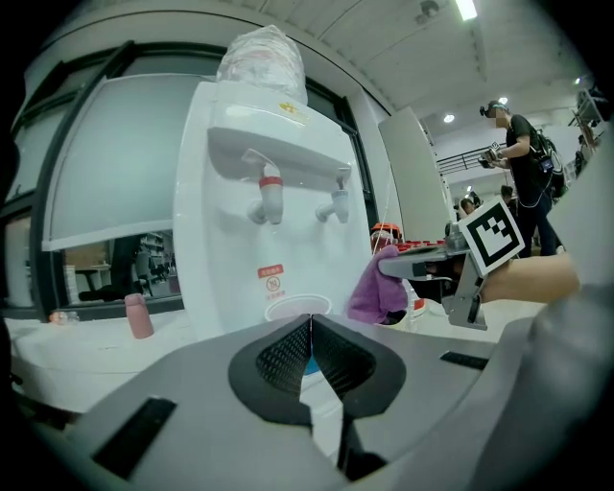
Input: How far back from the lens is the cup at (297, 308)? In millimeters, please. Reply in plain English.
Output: The estimated depth of the cup at (297, 308) from the camera is 173 millimeters.
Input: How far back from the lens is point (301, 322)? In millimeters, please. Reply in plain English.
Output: The estimated depth of point (301, 322) from the camera is 92 millimeters.
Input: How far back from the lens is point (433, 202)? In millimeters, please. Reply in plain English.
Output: The estimated depth of point (433, 202) from the camera is 1020 millimeters.
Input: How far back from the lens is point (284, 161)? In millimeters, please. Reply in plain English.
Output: The estimated depth of point (284, 161) from the camera is 195 millimeters.
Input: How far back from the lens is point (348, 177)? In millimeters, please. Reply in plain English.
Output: The estimated depth of point (348, 177) from the camera is 263 millimeters.
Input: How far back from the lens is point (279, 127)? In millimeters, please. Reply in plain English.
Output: The estimated depth of point (279, 127) from the camera is 158 millimeters.
